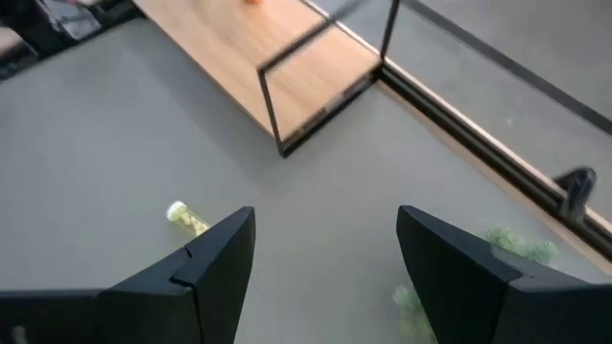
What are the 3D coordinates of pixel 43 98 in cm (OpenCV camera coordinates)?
(-43.0, -11.9, 51.0)

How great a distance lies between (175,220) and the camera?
1.323 ft

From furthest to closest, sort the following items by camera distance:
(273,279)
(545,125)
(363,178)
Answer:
1. (545,125)
2. (363,178)
3. (273,279)

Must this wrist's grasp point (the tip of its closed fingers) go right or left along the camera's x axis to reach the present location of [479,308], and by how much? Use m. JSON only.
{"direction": "right", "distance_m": 0.027}

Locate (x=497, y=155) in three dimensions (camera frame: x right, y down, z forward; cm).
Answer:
(25.9, -2.1, 41.6)

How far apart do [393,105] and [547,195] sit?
231 mm

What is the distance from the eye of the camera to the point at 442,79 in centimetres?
149.3

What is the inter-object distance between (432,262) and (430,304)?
0.013m

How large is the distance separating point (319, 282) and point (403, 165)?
0.192 meters

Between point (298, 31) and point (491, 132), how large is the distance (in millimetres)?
1213

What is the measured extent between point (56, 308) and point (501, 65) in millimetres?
1855

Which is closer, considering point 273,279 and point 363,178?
point 273,279

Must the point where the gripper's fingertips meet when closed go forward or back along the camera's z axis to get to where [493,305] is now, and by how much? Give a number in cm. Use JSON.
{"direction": "back", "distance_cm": 4.8}

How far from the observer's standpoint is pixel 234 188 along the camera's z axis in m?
0.430

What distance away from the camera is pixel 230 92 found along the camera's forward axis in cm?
44.2

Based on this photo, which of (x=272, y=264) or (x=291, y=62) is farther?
(x=291, y=62)

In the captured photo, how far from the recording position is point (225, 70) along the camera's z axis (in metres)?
0.458

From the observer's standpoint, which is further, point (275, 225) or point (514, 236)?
point (275, 225)

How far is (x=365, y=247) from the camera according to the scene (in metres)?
0.389

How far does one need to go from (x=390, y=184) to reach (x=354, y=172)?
0.168 feet

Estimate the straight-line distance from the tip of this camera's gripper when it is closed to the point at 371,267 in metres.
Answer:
0.296

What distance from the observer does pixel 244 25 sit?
49.4 centimetres

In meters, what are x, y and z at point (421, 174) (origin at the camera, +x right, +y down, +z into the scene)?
(0.158, 0.004, 0.425)

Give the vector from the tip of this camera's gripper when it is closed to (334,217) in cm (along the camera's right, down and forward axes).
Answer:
(2.8, 4.2, 29.8)

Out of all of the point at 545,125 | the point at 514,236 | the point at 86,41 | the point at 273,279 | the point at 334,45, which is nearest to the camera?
the point at 514,236

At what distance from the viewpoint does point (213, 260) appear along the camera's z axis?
0.230ft

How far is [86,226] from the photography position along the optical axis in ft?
1.370
